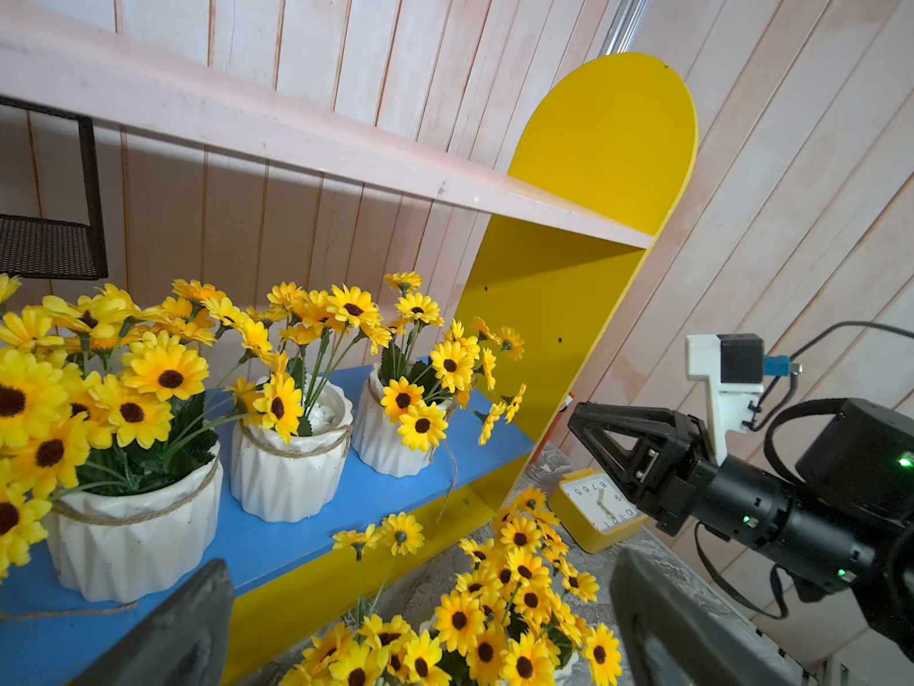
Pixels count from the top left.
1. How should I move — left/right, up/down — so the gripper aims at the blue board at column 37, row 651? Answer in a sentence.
The offset is 8.0 inches left and 5.3 inches down.
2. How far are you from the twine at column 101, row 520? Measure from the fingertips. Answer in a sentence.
The gap is 7.8 inches.
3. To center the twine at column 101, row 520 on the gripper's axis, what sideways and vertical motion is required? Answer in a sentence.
Aligning the claw with the twine at column 101, row 520 in gripper coordinates takes 6.5 inches left and 2.9 inches down.
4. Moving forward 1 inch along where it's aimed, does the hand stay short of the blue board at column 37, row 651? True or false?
true
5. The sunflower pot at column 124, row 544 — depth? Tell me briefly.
About 8.1 inches from the camera.
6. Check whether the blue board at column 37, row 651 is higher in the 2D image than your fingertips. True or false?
False.
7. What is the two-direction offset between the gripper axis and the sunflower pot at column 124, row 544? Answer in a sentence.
In the gripper frame, pointing the fingers straight at the sunflower pot at column 124, row 544 calls for a shift of 6.3 inches left and 3.6 inches down.
